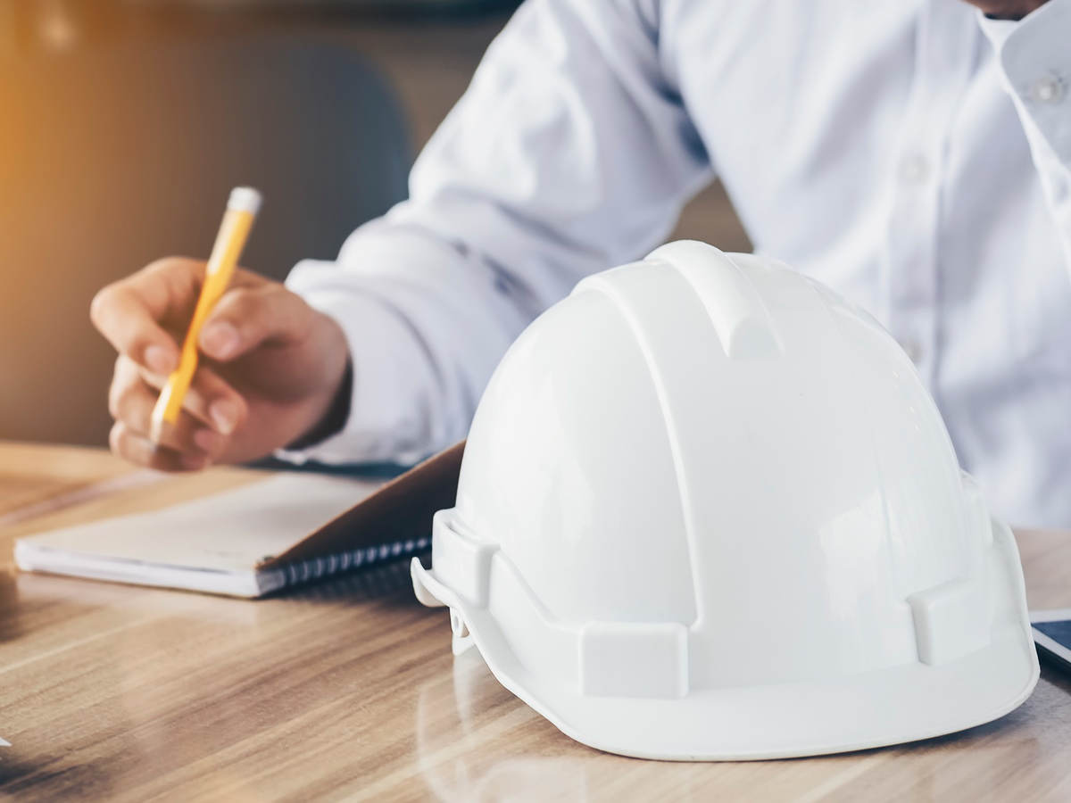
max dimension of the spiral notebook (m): 0.223
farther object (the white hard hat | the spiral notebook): spiral notebook
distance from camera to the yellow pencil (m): 1.026
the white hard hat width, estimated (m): 0.240
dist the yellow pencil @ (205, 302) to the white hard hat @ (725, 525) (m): 0.427
